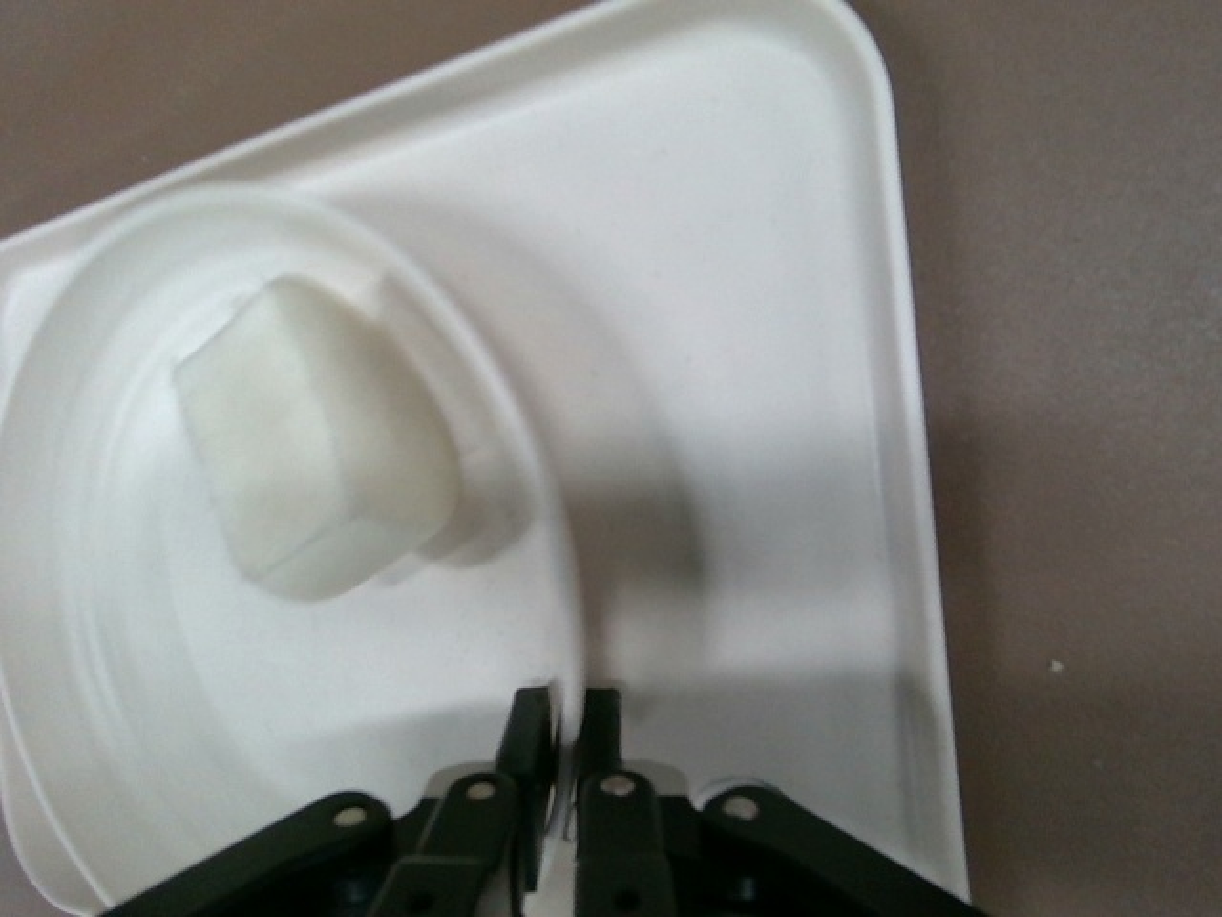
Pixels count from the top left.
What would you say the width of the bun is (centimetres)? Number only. 5.1
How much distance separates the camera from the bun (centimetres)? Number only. 15.1
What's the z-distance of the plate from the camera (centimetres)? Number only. 22.7
